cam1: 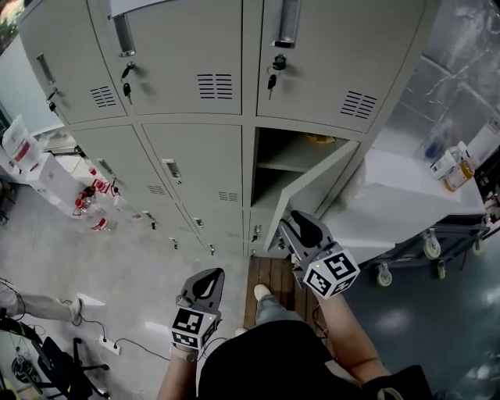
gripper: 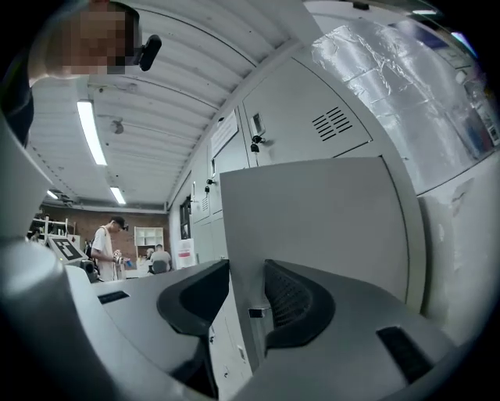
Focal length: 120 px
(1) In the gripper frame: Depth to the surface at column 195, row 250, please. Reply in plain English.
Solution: The camera is 66.3 cm from the surface at column 195, row 250.
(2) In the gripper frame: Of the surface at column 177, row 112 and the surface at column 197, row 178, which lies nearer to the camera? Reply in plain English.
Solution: The surface at column 197, row 178, I think.
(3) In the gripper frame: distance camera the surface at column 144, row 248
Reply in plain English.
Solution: It's roughly 333.3 cm from the lens.
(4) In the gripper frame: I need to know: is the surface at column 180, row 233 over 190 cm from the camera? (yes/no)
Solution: Yes
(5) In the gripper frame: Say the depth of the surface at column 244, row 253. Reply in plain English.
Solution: I'd estimate 10.7 cm.
